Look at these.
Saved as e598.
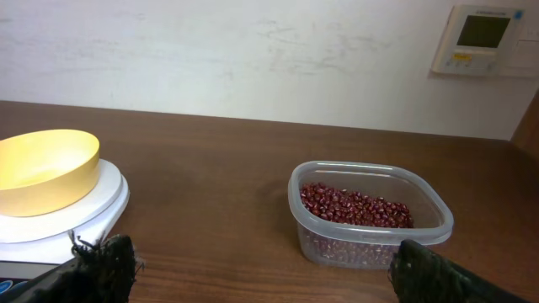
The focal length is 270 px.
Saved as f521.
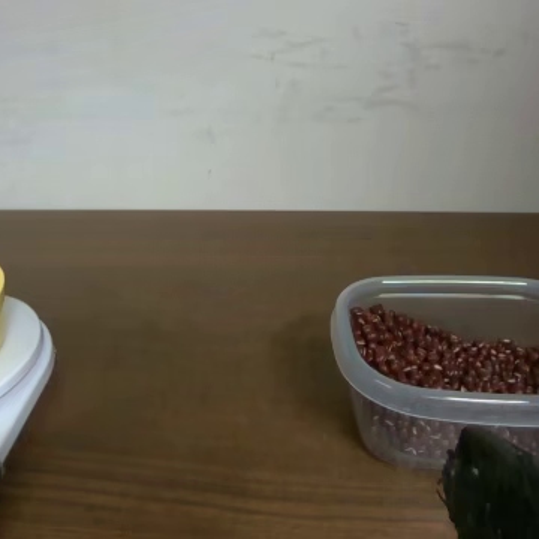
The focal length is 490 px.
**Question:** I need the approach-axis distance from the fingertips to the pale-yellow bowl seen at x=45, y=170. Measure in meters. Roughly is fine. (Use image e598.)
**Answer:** 0.21

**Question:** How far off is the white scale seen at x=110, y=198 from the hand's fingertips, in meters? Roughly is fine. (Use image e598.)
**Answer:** 0.28

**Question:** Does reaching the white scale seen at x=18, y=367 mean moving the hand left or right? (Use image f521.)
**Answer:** left

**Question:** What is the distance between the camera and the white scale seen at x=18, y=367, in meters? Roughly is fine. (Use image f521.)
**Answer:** 0.32

